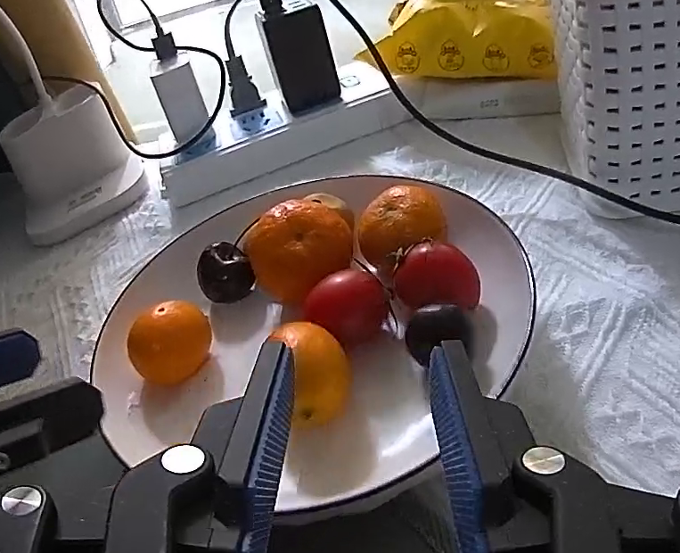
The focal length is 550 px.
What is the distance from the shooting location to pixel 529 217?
253 millimetres

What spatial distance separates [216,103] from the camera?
34.9 cm

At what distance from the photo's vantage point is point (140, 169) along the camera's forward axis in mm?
377

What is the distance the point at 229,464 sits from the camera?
3.24 inches

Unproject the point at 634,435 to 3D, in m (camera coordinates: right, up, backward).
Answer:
(0.098, -0.057, -0.162)

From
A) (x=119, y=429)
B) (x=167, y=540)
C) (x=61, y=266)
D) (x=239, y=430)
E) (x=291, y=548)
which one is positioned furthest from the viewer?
(x=61, y=266)

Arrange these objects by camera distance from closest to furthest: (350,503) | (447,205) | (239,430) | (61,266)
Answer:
(239,430) → (350,503) → (447,205) → (61,266)

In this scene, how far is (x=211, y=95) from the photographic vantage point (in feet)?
1.14

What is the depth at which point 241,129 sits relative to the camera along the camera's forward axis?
34.9cm

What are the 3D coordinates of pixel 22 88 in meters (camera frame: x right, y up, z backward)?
(-0.274, 0.152, -0.393)

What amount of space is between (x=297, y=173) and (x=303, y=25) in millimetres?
93

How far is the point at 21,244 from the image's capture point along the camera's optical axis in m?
0.36

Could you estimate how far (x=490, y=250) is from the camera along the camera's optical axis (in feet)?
0.71

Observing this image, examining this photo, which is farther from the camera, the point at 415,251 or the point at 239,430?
the point at 415,251

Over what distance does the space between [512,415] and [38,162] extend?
1.238 feet

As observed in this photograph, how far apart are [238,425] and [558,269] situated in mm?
176

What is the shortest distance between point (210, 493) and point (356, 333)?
12.7 centimetres

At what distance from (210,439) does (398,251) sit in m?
0.14

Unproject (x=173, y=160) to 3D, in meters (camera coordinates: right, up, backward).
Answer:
(-0.109, 0.073, -0.340)

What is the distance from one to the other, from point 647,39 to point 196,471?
209mm

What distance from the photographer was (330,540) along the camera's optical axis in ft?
0.54

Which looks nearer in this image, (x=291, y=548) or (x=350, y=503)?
(x=350, y=503)

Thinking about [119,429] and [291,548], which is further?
[119,429]
